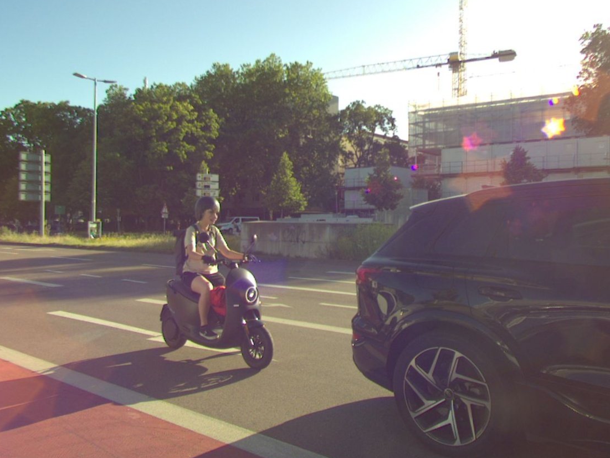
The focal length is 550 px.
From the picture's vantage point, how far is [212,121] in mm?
67693

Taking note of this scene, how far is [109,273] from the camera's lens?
14831 mm

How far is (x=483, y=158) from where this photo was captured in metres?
51.3

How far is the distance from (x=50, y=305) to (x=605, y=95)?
58.5 m

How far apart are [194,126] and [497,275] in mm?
65153

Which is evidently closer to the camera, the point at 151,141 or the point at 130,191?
the point at 151,141

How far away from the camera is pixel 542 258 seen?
3063mm

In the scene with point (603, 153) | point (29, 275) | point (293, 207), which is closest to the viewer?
point (29, 275)

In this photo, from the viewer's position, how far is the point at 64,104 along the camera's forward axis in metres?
77.6

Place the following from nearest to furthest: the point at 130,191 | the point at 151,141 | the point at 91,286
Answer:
the point at 91,286
the point at 151,141
the point at 130,191

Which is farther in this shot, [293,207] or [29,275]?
[293,207]

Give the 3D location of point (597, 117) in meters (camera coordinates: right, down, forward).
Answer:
(32.31, -11.94, 60.45)

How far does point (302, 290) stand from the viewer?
10.9m

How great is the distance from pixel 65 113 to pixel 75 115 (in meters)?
2.29

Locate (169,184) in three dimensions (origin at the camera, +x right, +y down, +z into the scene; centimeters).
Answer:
(-1523, -493, 6220)

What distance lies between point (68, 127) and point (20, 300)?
71.4 m

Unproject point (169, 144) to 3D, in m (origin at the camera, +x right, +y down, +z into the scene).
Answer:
(-16.08, -9.67, 65.29)

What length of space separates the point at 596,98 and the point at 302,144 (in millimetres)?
37620

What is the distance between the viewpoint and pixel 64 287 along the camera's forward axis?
1209 centimetres

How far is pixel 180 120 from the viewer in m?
64.5

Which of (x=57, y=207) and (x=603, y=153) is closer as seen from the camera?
(x=603, y=153)

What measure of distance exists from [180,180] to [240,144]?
14.1 meters

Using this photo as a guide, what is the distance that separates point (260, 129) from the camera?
73.7 meters
